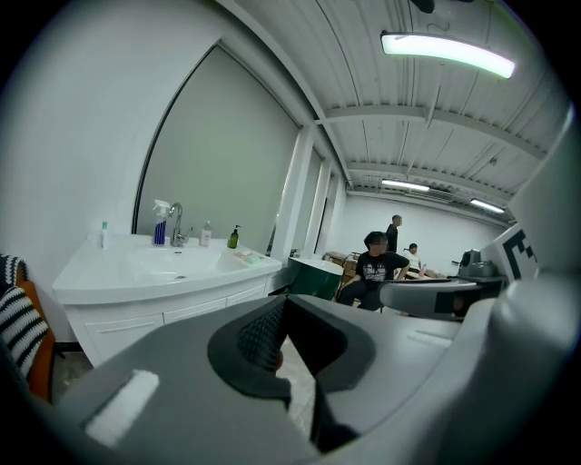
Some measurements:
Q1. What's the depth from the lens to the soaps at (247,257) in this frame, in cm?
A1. Looks like 86.4 centimeters.

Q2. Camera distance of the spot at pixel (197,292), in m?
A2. About 0.453 meters.

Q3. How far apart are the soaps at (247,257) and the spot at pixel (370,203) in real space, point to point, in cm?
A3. roughly 448.8 centimeters

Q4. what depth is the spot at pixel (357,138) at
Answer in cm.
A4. Close to 221.8 centimeters.

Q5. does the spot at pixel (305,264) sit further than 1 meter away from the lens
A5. yes

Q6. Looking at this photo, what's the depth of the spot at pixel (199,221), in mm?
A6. 1022 millimeters from the camera.

